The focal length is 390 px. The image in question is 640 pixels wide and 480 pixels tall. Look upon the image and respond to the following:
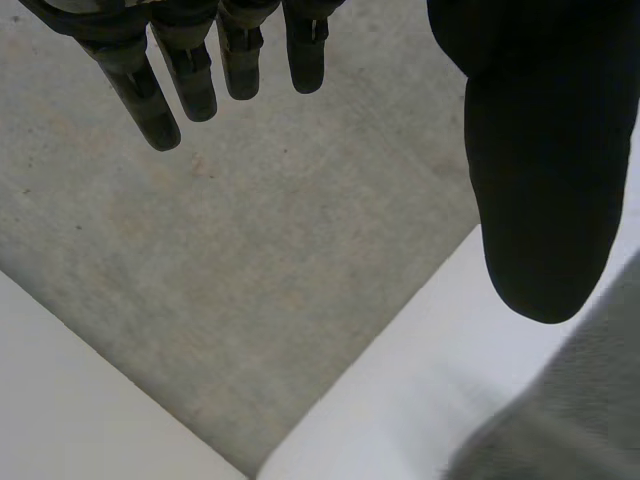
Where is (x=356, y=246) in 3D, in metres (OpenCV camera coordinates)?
(0.058, 0.005, 0.646)

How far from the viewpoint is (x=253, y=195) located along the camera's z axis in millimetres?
627

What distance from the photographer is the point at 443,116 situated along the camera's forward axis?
65.2 centimetres

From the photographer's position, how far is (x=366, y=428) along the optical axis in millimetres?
490

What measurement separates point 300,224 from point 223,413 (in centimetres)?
33.4

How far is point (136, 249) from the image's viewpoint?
2.017 ft

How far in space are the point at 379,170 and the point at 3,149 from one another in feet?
1.911

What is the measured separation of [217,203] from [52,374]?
1.057 feet

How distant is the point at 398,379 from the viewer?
51.7cm

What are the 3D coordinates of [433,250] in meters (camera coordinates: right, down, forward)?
(0.189, 0.012, 0.659)

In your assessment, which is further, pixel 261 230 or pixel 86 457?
pixel 261 230

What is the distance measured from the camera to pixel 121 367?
2.040 feet

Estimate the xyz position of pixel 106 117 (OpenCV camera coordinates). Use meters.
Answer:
(-0.332, -0.195, 0.603)

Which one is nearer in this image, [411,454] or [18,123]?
[411,454]

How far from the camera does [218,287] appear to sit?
2.063 feet

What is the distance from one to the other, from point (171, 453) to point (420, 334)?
38.8cm

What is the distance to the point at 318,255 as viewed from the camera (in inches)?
25.25

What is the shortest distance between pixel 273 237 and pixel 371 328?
0.221 m

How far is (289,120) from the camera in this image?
62.8 cm

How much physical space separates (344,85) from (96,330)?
21.91 inches
